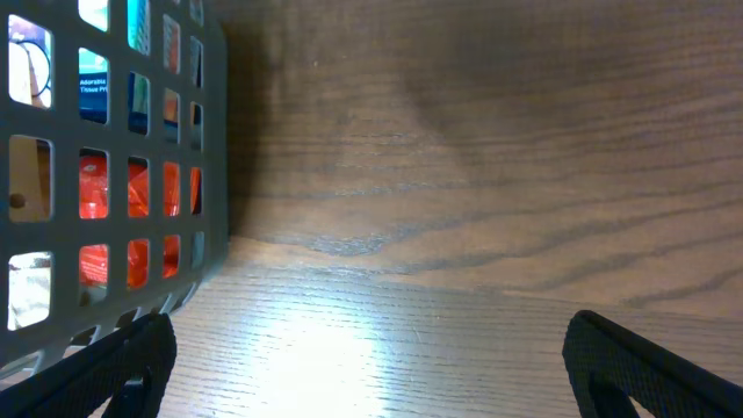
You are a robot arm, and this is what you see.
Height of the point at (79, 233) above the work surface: 126 millimeters
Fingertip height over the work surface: 141 millimeters
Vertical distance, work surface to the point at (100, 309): 117 millimeters
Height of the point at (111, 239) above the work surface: 111 millimeters
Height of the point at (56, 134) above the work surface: 135 millimeters
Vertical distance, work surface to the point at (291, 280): 0 millimeters
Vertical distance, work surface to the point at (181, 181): 66 millimeters
